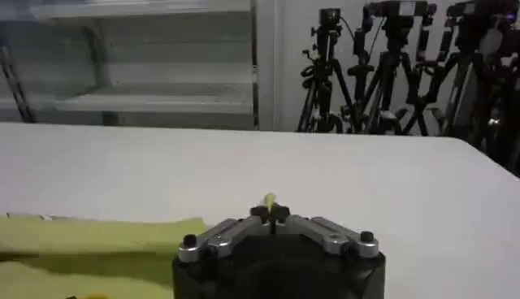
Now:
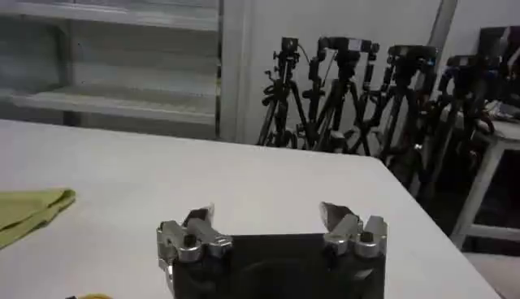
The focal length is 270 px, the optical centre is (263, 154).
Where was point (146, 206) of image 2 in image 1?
[194, 215]
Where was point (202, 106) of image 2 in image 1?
[239, 95]
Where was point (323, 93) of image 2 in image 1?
[372, 69]
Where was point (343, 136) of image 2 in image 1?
[394, 116]
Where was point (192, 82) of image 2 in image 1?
[225, 71]
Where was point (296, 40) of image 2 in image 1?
[337, 10]
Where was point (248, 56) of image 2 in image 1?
[281, 37]
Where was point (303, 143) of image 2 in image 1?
[348, 127]
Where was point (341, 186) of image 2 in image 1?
[426, 177]
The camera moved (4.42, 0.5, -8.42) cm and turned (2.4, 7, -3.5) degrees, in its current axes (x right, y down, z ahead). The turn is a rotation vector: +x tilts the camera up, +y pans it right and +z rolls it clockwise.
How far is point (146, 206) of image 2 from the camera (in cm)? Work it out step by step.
Same point in image 1: (194, 215)
Lens distortion: small
With the camera's turn undone = (194, 215) rotated by (-2.4, -7, 3.5) degrees = (152, 224)
Shift in y = 224 - 206 = 18 px
Pixels from centre = 224 - 154 = 70 px
Depth = (focal length * move down - pixels from centre * move ahead) / shift = (270 * 0.5 - 70 * (-8.42)) / 18 = (135 - (-589.4)) / 18 = 724.4 / 18 = 40.2 cm
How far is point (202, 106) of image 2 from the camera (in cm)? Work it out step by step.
Same point in image 1: (239, 95)
Lens distortion: small
With the camera's turn undone = (239, 95) rotated by (-2.4, -7, 3.5) degrees = (209, 103)
Shift in x = 209 - 202 = 7 px, too small to triangulate
Depth ≈ 126.9 cm
